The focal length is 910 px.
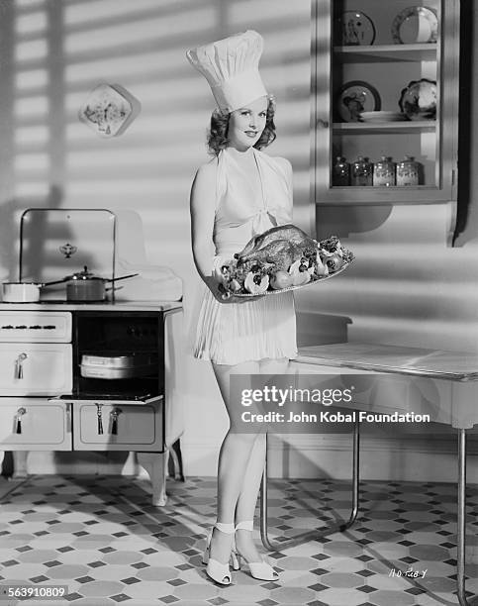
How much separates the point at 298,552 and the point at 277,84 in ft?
7.18

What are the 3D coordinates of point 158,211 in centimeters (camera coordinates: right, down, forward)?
(-39, -45, 450)

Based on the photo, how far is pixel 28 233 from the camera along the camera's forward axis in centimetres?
457

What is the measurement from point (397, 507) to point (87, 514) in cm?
134

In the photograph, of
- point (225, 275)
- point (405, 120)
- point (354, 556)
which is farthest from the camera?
point (405, 120)

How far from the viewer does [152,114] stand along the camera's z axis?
448 cm

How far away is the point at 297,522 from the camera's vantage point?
3.79 meters

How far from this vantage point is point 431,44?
152 inches

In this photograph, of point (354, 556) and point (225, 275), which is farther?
point (354, 556)

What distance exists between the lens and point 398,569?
10.5 ft

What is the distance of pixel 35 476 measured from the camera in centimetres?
453

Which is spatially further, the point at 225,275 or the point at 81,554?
the point at 81,554

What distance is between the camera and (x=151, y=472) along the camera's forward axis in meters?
4.07

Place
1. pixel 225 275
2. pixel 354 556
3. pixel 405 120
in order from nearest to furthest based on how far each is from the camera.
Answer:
pixel 225 275, pixel 354 556, pixel 405 120

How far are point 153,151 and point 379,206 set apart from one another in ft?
3.71

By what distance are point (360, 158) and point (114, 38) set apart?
1398 millimetres

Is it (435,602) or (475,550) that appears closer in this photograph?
(435,602)

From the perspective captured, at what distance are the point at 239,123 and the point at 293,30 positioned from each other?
1526mm

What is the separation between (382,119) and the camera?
3965mm

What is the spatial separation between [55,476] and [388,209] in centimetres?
209

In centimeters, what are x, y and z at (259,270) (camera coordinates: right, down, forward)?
(6, -10, 278)

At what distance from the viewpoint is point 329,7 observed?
383cm

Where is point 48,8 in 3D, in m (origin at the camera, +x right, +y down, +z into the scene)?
(-0.93, -1.44, 4.48)
